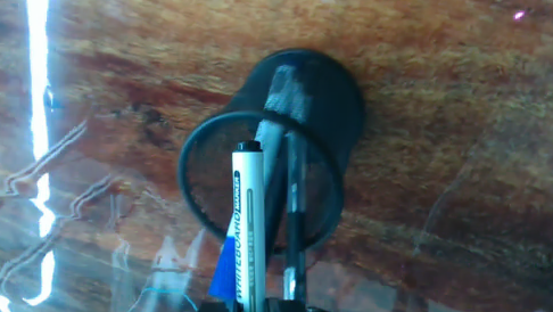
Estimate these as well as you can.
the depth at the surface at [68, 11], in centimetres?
~36.0 centimetres
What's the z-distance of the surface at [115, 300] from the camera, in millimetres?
~517 millimetres
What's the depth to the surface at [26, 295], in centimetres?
~56.1 centimetres
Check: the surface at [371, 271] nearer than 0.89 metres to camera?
yes
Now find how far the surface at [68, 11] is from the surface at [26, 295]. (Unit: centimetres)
~35.0 centimetres
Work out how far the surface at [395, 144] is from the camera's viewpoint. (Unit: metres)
~0.340 metres
